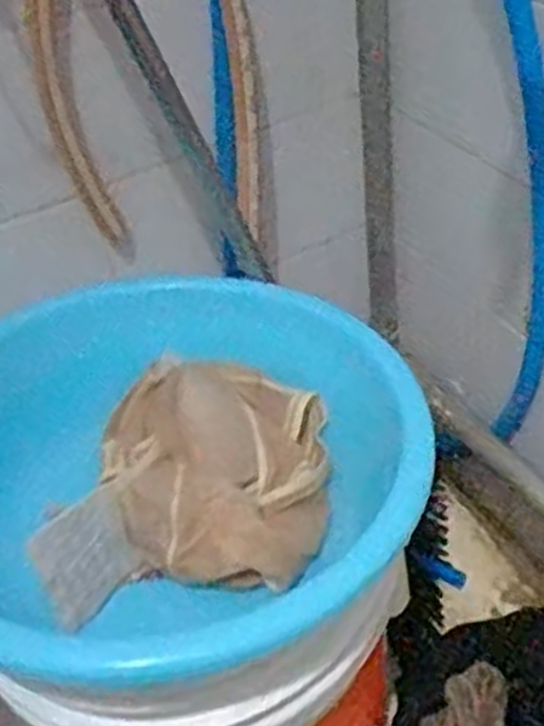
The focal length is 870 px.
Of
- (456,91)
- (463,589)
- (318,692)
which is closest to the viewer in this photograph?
(318,692)

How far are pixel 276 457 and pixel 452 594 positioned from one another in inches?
14.88

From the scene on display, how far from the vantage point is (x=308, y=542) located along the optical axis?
0.60m

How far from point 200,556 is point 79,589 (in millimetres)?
77

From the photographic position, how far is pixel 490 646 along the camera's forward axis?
2.763 ft

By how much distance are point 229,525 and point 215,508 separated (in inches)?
0.60

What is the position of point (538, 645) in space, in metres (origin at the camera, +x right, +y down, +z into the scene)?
(0.241, 0.251, 0.825)

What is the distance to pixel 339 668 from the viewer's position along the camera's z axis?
22.59 inches

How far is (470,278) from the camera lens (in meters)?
0.86

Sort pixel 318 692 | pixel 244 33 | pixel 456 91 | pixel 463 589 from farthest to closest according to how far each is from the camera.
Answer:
pixel 463 589
pixel 456 91
pixel 244 33
pixel 318 692

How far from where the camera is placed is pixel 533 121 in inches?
24.14

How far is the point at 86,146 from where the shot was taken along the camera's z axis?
0.69 meters

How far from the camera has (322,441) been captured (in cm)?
66.6

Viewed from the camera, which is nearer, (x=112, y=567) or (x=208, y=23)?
(x=112, y=567)

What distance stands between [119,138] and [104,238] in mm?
100

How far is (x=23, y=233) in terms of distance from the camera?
72.3 centimetres

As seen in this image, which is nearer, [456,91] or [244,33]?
[244,33]

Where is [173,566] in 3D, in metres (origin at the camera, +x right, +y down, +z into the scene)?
(-0.063, 0.128, 0.588)

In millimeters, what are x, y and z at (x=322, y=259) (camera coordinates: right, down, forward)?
(53, -109, 909)

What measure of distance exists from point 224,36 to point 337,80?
156mm

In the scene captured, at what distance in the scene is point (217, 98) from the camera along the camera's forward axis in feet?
2.36

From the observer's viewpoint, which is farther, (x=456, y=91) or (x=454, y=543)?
(x=454, y=543)

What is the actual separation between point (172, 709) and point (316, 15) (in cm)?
56.5
